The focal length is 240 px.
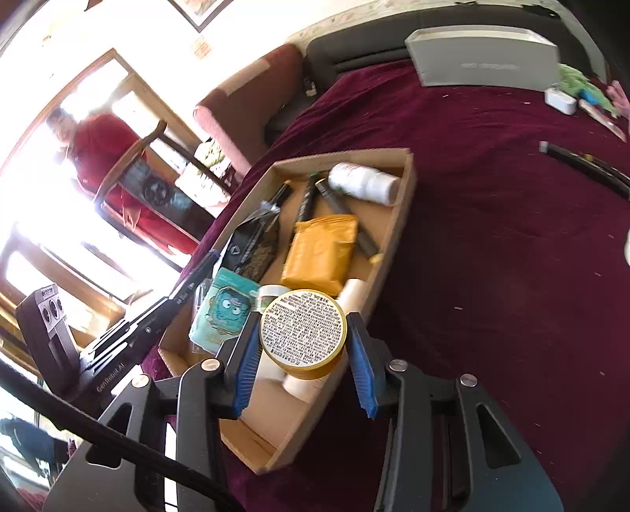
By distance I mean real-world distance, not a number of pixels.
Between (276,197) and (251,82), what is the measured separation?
127.1 cm

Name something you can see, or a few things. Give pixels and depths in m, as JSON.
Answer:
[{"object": "puffy mustard-yellow wrapper", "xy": [320, 252], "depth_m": 0.201}, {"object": "crinkly dark foil pouch", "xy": [256, 243], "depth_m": 0.252}, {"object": "white plastic bottle", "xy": [362, 181], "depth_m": 0.221}, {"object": "squat round yellow tin", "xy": [302, 334], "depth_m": 0.103}]

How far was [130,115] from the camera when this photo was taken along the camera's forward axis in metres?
1.96

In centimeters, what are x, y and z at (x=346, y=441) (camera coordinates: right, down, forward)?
(3.1, 13.0, 13.5)

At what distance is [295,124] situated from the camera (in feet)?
1.49

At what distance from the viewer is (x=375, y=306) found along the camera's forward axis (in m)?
0.18

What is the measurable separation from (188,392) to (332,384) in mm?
114

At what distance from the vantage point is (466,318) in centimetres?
14.0

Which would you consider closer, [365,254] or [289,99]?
[365,254]

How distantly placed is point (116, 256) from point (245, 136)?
184.7cm

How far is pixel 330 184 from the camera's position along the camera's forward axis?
0.854 feet

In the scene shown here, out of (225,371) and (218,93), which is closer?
(225,371)

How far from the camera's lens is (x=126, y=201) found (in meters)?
0.71

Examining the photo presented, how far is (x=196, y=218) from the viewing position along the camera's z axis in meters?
0.81

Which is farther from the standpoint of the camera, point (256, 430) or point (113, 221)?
point (113, 221)

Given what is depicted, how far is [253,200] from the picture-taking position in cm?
31.6

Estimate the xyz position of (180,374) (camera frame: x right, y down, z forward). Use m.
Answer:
(-0.129, 0.121, 0.212)

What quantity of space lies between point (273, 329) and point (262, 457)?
11.6cm
